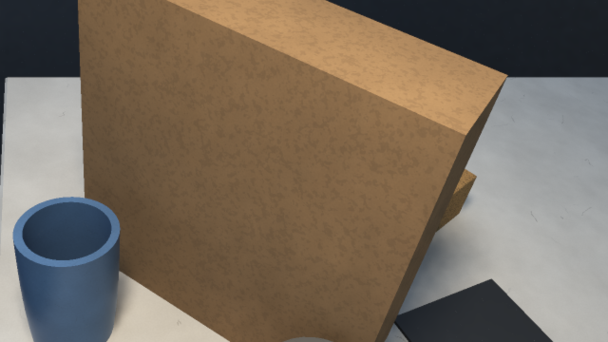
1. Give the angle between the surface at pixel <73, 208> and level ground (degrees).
90
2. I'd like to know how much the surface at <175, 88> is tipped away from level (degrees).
90
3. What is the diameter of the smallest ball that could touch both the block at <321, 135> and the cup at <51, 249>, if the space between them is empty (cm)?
2.1
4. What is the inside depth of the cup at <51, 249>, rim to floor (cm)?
6.5
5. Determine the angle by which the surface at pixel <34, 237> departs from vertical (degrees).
0
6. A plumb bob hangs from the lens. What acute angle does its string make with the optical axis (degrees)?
53
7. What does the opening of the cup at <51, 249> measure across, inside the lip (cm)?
3.9
